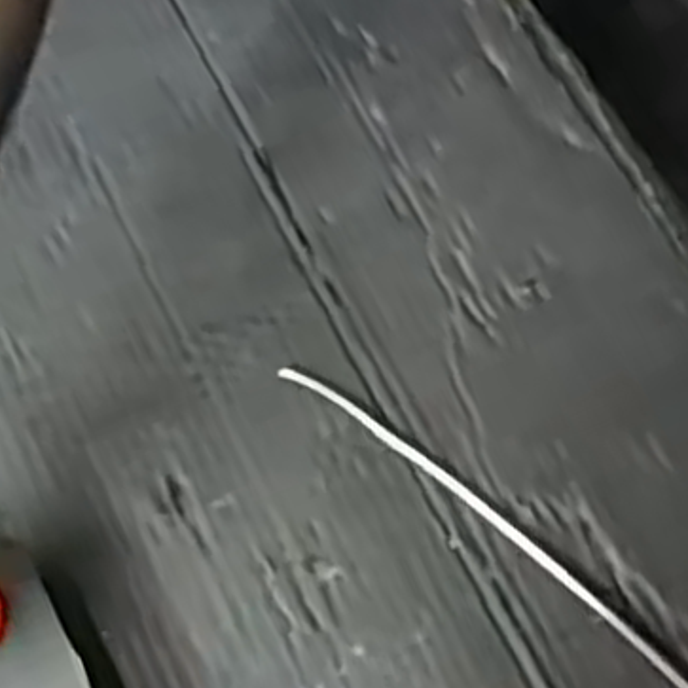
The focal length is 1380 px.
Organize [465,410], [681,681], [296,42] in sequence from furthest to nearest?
[296,42]
[465,410]
[681,681]

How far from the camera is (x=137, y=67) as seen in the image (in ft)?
1.007

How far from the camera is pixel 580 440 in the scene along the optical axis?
0.862ft

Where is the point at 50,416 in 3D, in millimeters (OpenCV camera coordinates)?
(-58, 14, 276)

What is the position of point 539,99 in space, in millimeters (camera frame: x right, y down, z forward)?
(42, -52, 295)

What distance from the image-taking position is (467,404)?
27.0cm

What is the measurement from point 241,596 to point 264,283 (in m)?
0.064

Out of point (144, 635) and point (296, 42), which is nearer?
point (144, 635)

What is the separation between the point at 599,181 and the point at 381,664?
0.109 metres

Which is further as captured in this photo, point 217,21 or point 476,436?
point 217,21

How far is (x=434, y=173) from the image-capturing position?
0.290m

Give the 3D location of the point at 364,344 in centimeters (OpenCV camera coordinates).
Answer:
(0.4, 0.0, 27.8)

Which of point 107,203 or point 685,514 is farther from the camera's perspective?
point 107,203

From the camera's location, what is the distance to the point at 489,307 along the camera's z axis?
0.913 feet

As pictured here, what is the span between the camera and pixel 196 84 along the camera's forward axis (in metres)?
0.303

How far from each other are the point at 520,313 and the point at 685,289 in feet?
0.107

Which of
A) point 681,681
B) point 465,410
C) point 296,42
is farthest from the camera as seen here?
point 296,42

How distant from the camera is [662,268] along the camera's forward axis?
0.274 m

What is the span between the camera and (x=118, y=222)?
29.3 cm

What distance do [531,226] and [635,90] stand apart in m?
0.177

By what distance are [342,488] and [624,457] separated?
0.054 m

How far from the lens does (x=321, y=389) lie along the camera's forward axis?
0.272 meters

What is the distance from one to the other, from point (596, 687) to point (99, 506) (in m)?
0.099
